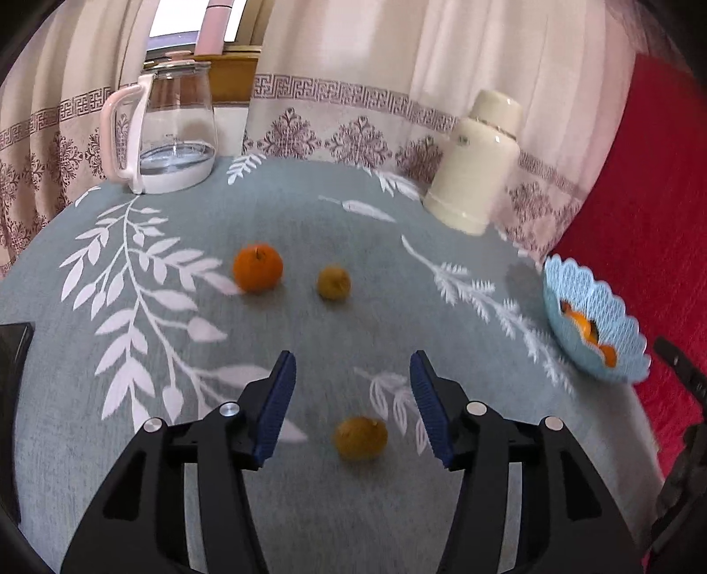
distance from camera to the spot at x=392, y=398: 6.4 inches
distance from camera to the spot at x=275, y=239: 10.4 inches
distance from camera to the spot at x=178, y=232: 9.2 inches
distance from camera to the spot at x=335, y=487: 4.4 inches
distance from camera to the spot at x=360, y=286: 9.5 inches
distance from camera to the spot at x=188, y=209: 10.6 inches
